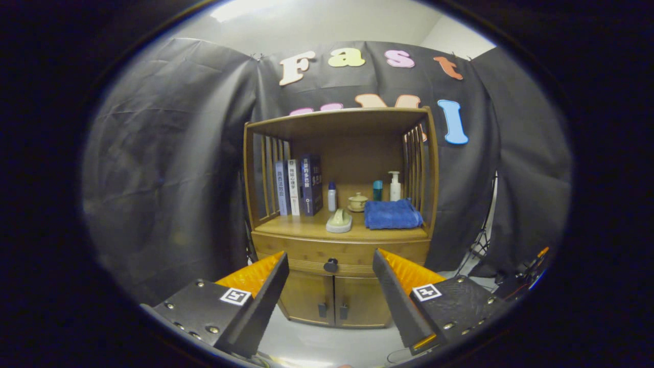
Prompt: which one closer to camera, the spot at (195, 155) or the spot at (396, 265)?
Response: The spot at (396, 265).

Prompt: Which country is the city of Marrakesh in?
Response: Morocco

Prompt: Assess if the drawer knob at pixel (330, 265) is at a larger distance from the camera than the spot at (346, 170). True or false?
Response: False.

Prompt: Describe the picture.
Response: Two gripper fingers face a small wooden cabinet holding books, bottles and a folded blue cloth, with black curtains and colourful letters behind it.

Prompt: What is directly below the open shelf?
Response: A drawer with a dark knob

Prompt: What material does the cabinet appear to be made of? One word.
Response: Wood

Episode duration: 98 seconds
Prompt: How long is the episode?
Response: The episode lasts 98 seconds.

